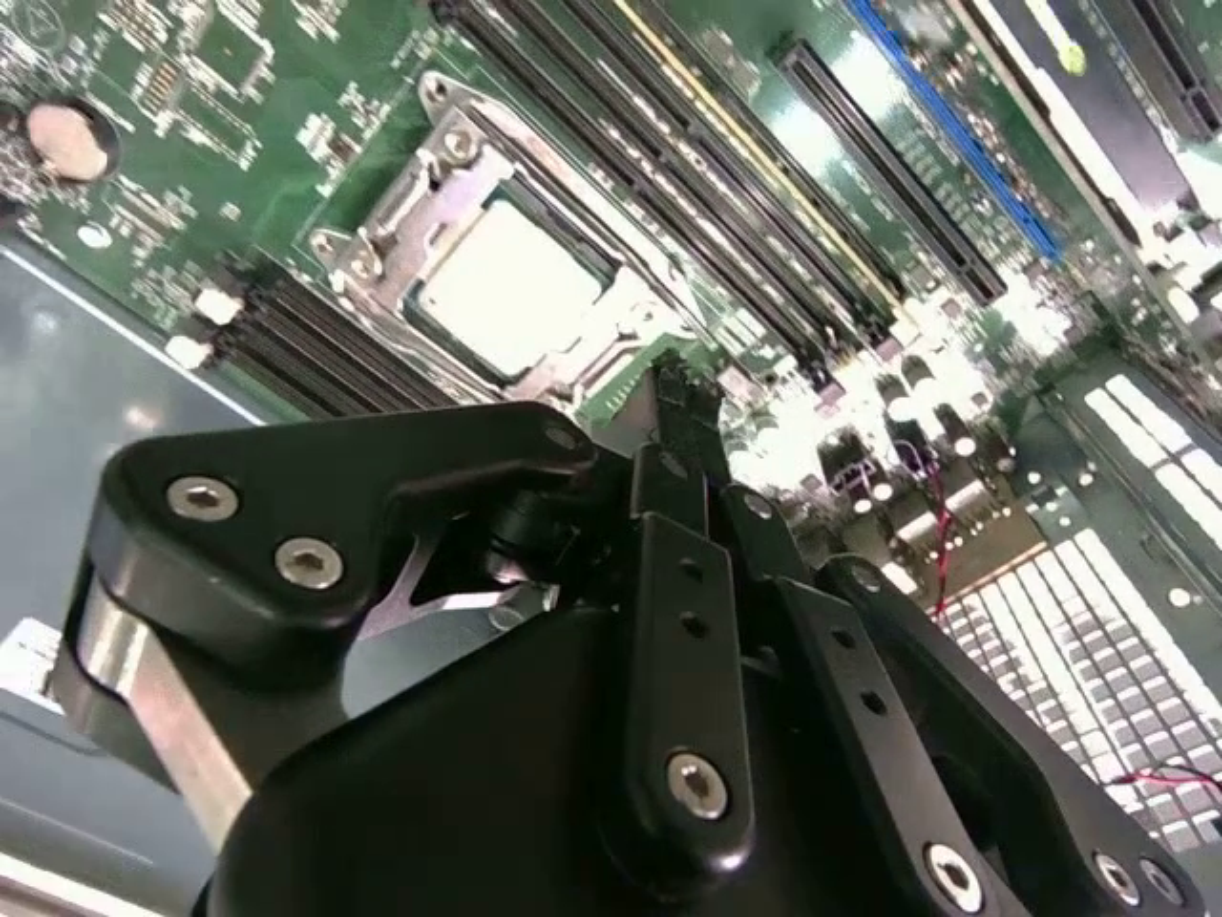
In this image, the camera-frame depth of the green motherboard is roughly 21.4 centimeters.
